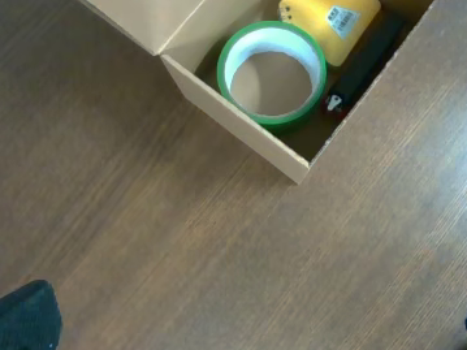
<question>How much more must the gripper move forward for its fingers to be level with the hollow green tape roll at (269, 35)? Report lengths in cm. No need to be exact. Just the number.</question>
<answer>30</answer>
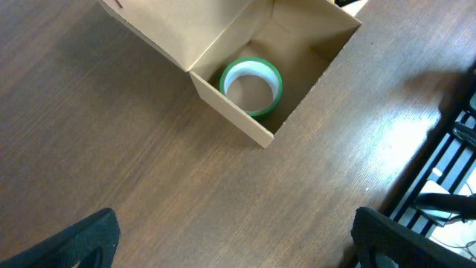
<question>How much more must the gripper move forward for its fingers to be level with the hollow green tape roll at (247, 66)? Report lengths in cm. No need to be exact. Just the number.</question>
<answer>31</answer>
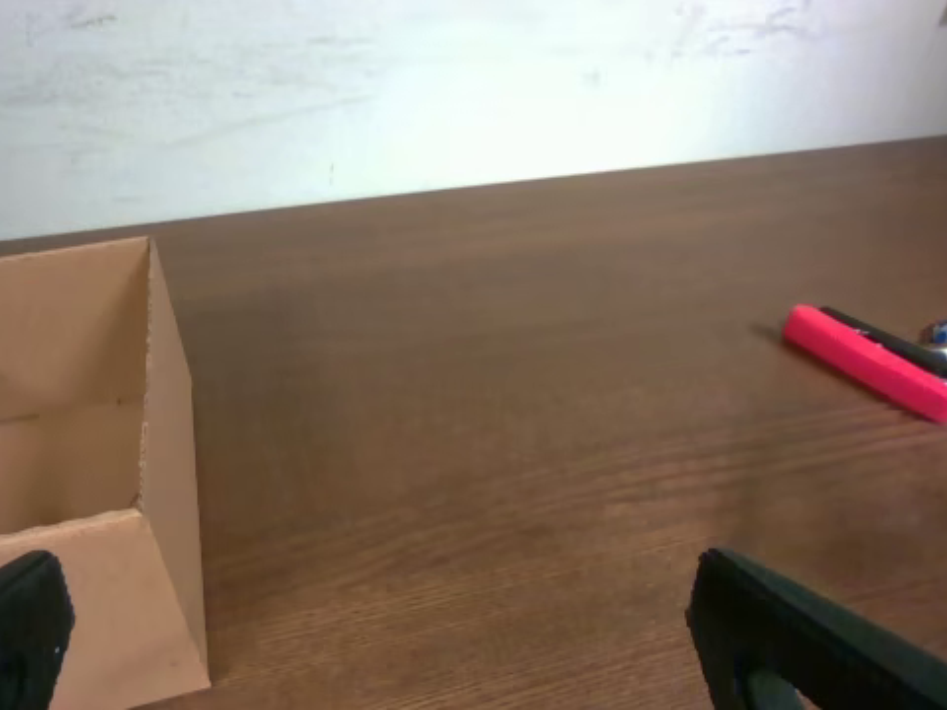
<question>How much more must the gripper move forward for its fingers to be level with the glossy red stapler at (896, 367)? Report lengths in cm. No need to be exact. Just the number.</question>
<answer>26</answer>
